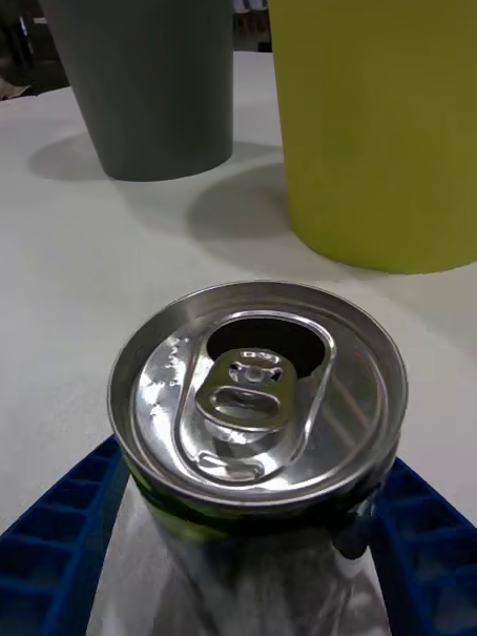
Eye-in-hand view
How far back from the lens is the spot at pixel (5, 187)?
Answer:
44.9 cm
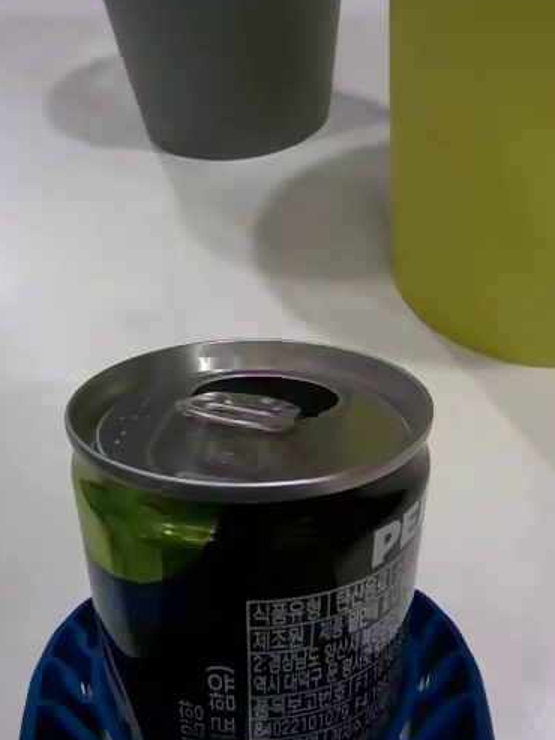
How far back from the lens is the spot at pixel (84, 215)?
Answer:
41.2 cm
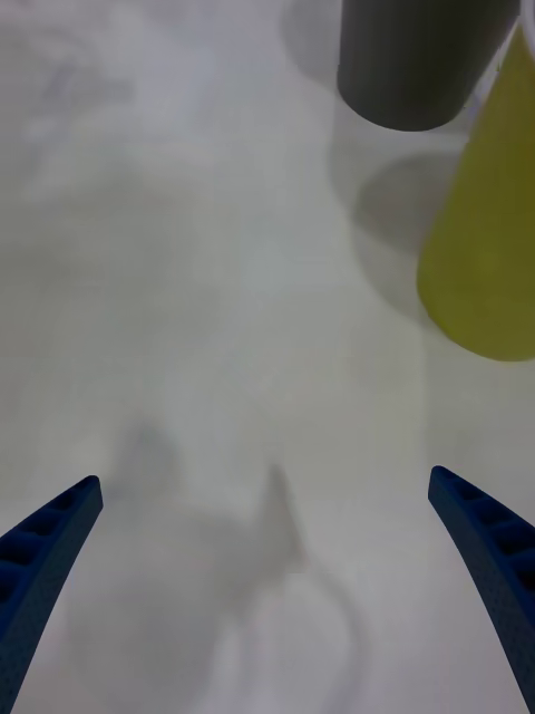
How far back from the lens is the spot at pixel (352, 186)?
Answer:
45.5 cm
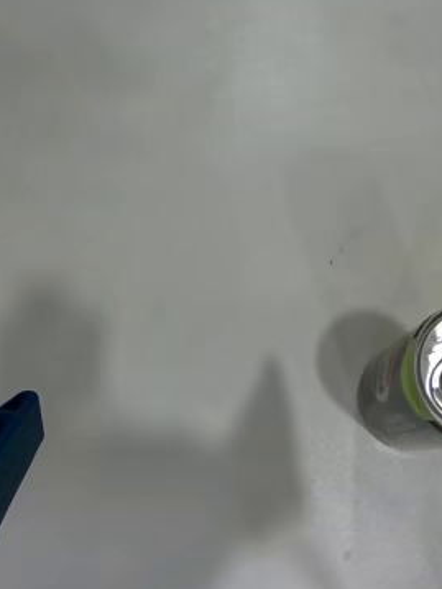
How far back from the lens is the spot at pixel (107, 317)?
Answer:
33.5 cm
